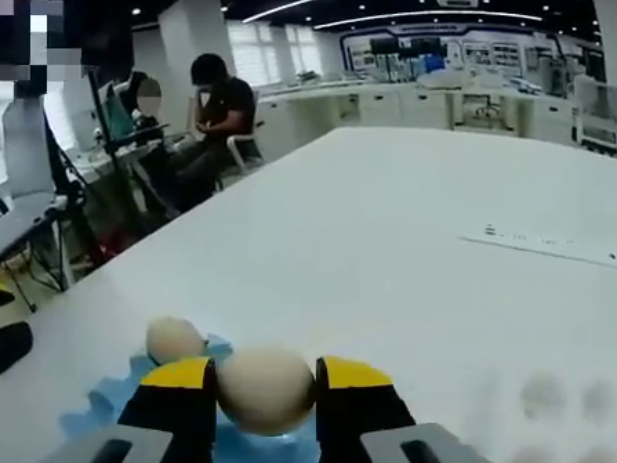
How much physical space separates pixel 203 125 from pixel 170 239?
1.588m

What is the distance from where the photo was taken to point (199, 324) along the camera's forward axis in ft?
0.863

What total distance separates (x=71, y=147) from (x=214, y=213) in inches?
160.16

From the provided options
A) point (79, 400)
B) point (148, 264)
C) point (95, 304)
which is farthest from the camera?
point (148, 264)

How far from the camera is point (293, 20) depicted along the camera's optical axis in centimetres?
544.2

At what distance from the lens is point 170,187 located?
175.9 centimetres

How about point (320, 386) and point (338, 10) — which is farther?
point (338, 10)

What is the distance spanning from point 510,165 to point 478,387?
525 mm

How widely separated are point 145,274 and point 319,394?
1.132 feet

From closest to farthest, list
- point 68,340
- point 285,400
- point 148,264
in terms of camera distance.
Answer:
point 285,400, point 68,340, point 148,264

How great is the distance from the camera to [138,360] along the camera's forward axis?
185 millimetres

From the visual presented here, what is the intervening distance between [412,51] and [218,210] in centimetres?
588.9

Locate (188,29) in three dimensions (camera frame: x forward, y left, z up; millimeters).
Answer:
(3171, 1603, 2893)

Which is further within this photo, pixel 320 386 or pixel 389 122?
pixel 389 122

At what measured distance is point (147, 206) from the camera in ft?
6.105

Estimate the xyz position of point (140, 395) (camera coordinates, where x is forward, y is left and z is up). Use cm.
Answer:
(6.4, 4.6, -4.8)

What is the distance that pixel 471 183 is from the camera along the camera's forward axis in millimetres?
457

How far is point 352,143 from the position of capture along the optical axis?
78.4 cm

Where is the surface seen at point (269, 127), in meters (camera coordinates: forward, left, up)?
(3.126, 0.415, 1.167)

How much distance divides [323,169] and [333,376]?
1.825 ft

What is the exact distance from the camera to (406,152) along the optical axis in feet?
2.128

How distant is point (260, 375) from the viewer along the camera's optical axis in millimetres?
90

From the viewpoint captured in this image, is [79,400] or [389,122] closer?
[79,400]
